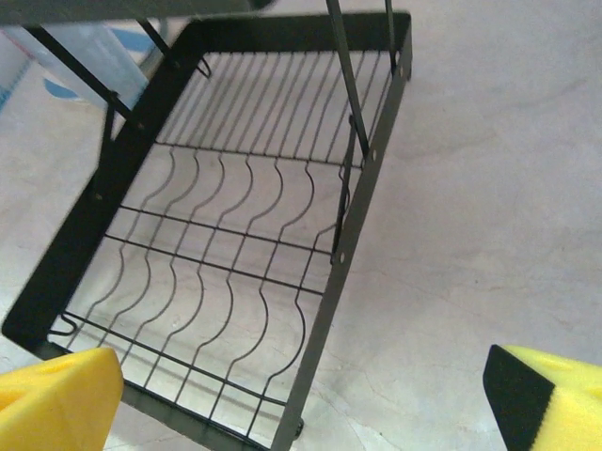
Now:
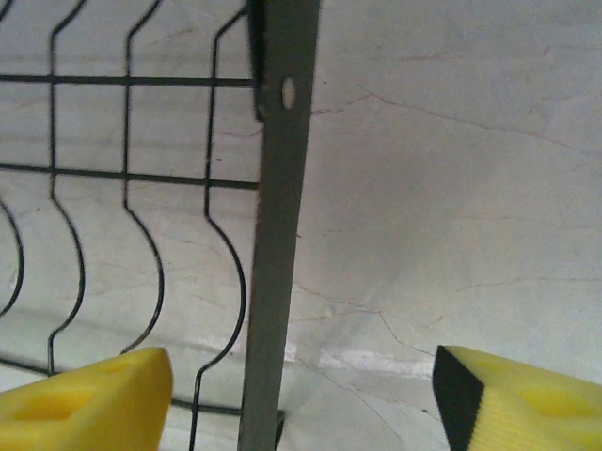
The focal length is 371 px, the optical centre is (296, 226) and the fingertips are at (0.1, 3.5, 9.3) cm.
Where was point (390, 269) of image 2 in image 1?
[374, 349]
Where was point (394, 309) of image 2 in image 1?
[373, 371]
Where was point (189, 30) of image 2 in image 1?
[304, 228]
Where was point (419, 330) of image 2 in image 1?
[383, 384]
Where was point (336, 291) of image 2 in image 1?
[345, 357]
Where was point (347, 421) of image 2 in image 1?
[337, 434]
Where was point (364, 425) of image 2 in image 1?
[346, 438]
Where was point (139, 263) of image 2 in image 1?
[248, 325]
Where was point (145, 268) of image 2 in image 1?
[250, 328]
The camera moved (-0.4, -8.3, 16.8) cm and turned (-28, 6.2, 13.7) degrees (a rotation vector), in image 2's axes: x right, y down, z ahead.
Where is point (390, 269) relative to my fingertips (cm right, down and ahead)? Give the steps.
Match in image 1: (374, 349)
Lens distortion: small
Corrected for the turn = (374, 349) rotated by (28, -6.2, -13.7) degrees = (335, 148)
Parallax in y = 148 − 269 = -121 px
Pixels from centre = 148 − 226 = -78 px
Depth = (focal length × move down − pixels from centre × move ahead) / parallax = (371 × (-8.3) − (-78) × 16.8) / (-121) = (-3079.3 − (-1310.4)) / (-121) = -1768.9 / (-121) = 14.6 cm
Right of the camera = (x − centre x) × depth / focal length = (390 − 296) × 14.6 / 371 = 3.7 cm
Down from the camera = (y − centre y) × depth / focal length = (269 − 226) × 14.6 / 371 = 1.7 cm
Offset = (right, down, depth) − fingertips = (3.7, 1.7, 14.6) − (0.1, 3.5, 9.3) = (3.6, -1.8, 5.3) cm
Between the fingers? no
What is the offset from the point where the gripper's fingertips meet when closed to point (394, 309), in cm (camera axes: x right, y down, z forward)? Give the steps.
Match in image 1: (373, 371)
Lens distortion: small
Corrected for the turn = (373, 371) rotated by (28, -6.2, -13.7) degrees = (337, 167)
Parallax in y = 167 − 309 = -142 px
Pixels from centre = 167 − 226 = -59 px
Depth = (focal length × move down − pixels from centre × move ahead) / parallax = (371 × (-8.3) − (-59) × 16.8) / (-142) = (-3079.3 − (-991.2)) / (-142) = -2088.1 / (-142) = 14.7 cm
Right of the camera = (x − centre x) × depth / focal length = (394 − 296) × 14.7 / 371 = 3.9 cm
Down from the camera = (y − centre y) × depth / focal length = (309 − 226) × 14.7 / 371 = 3.3 cm
Offset = (right, down, depth) − fingertips = (3.9, 3.3, 14.7) − (0.1, 3.5, 9.3) = (3.8, -0.2, 5.4) cm
Between the fingers? no
